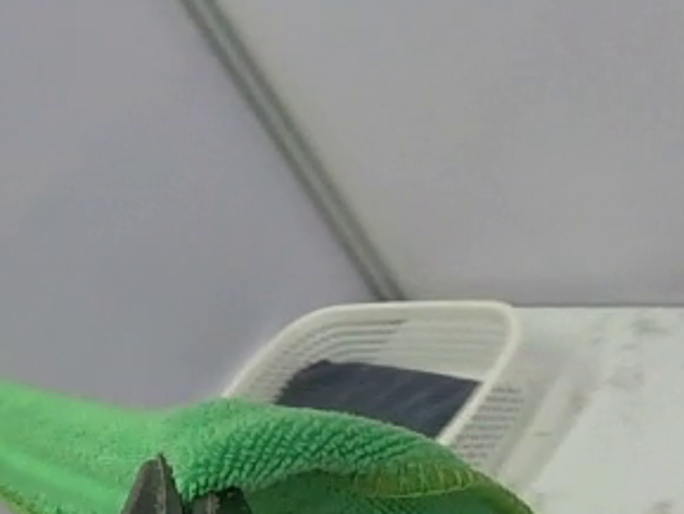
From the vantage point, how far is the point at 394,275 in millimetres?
1181

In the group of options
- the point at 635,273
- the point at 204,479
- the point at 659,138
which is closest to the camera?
the point at 204,479

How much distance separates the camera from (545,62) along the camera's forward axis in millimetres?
842

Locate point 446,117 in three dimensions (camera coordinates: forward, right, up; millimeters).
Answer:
(953, 99, 135)

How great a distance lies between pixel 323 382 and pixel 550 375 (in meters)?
0.265

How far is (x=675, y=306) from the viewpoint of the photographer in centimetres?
90.8

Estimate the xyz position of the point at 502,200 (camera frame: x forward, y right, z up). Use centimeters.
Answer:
(98.4, 15.9, 5.5)

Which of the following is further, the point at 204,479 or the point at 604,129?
the point at 604,129

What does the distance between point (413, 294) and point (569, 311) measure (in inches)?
9.66

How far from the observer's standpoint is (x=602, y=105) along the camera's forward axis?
83.8cm

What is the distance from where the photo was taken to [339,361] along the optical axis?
1.084 meters

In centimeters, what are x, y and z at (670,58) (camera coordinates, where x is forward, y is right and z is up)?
(77.1, 24.8, 15.0)

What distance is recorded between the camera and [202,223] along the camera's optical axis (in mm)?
1043

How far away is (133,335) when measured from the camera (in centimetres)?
98.3

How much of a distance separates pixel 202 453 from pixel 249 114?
0.974m

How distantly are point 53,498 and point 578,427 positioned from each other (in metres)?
0.715

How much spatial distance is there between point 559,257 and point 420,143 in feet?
0.602

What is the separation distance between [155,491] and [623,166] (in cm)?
79.6

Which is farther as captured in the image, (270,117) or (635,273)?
(270,117)

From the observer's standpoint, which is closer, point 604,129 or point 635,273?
point 604,129

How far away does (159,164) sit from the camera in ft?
3.308

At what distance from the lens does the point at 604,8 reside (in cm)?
77.7

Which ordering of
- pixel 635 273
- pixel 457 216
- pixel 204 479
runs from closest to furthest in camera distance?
pixel 204 479
pixel 635 273
pixel 457 216
